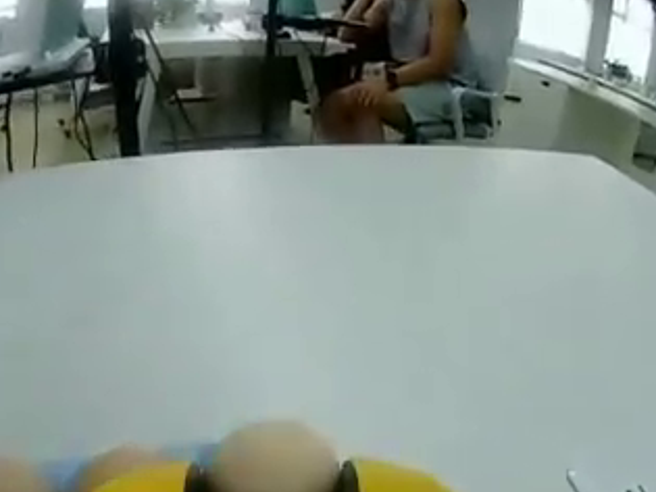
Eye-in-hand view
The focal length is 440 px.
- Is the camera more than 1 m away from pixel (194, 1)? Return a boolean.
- true
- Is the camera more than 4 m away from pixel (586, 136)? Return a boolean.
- false
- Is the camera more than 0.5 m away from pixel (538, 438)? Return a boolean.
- false
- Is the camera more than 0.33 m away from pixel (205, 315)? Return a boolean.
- false
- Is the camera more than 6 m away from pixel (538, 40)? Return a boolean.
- false
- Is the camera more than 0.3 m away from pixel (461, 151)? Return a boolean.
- true
